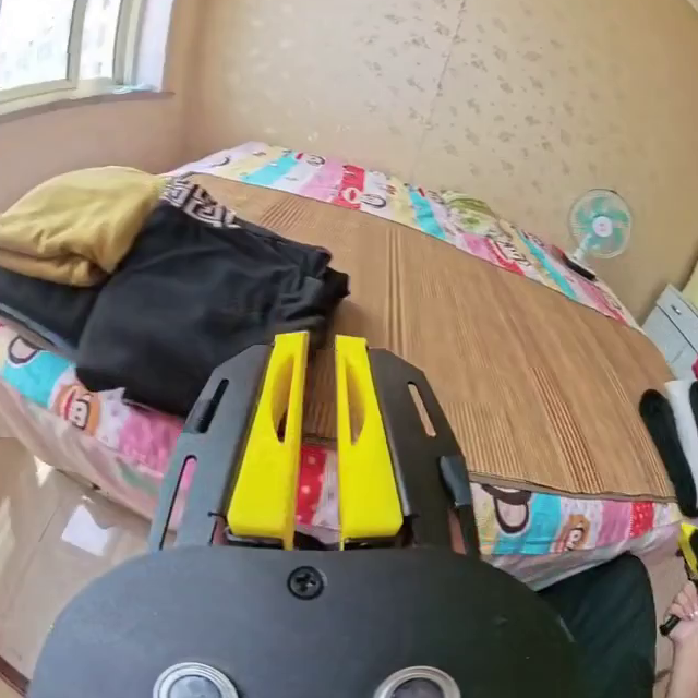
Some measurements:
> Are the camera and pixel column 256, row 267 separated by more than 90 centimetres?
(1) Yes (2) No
(2) No
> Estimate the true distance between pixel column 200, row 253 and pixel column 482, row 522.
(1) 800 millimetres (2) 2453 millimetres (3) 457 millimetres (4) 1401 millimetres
(3) 457 millimetres
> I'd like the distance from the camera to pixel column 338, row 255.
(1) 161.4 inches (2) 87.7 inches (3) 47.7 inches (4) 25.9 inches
(4) 25.9 inches
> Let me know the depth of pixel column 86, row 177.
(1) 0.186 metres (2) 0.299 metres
(2) 0.299 metres
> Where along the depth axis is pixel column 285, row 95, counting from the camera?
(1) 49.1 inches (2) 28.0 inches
(1) 49.1 inches
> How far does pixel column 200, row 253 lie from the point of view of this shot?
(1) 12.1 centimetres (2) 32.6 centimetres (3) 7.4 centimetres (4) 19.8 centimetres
(2) 32.6 centimetres
